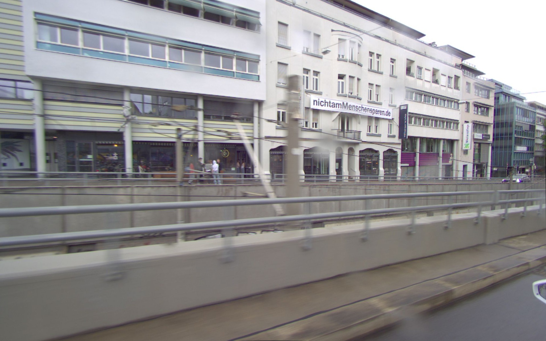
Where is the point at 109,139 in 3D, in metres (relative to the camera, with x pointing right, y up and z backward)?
(-11.73, 2.25, -19.84)

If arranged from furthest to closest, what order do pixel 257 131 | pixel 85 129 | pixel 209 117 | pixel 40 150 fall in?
pixel 257 131
pixel 209 117
pixel 85 129
pixel 40 150

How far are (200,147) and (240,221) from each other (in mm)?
11396

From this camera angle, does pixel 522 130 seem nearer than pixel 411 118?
No

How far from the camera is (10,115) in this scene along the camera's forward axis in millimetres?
17202

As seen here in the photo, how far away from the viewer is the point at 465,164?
155 ft

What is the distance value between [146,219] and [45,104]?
13.4m

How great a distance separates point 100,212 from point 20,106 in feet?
45.4

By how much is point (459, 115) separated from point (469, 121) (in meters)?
4.43

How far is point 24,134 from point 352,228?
77.1ft

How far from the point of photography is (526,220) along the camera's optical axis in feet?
21.9

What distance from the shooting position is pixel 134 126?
65.1 feet

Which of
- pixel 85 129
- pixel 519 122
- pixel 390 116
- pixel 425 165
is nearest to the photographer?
pixel 85 129

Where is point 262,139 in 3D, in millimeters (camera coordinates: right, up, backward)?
(-1046, 2720, -24151)

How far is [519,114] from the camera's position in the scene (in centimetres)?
6170

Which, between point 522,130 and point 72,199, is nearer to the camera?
point 72,199

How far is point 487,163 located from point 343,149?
4218cm

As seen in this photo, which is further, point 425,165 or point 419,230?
point 425,165

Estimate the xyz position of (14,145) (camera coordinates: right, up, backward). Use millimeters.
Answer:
(-18100, 1795, -19430)

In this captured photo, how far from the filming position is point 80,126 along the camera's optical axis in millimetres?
18346

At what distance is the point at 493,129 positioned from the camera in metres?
61.5

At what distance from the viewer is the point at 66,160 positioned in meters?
18.8

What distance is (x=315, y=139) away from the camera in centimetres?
2748
